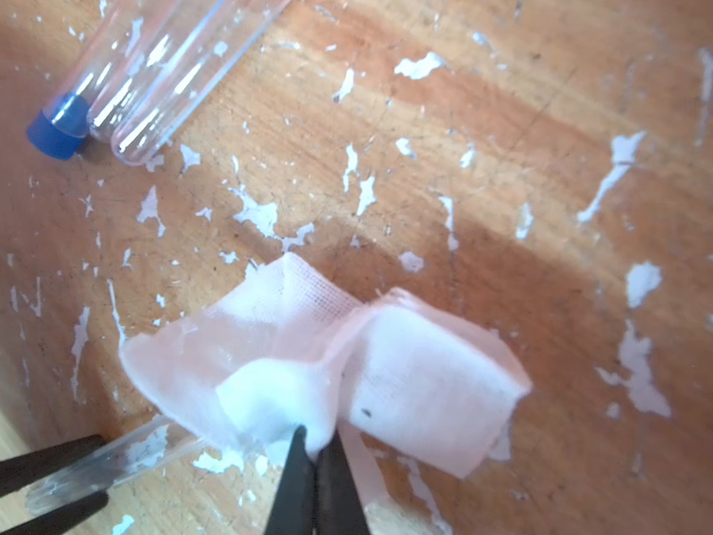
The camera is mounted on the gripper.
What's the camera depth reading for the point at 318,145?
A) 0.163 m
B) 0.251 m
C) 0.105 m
C) 0.105 m

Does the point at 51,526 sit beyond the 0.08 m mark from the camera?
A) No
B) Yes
B) Yes

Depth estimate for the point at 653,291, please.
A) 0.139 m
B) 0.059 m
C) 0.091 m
C) 0.091 m

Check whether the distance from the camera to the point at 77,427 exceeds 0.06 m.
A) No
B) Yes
B) Yes

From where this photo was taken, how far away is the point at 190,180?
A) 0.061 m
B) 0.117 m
B) 0.117 m

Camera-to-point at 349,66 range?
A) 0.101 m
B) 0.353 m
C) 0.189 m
A) 0.101 m

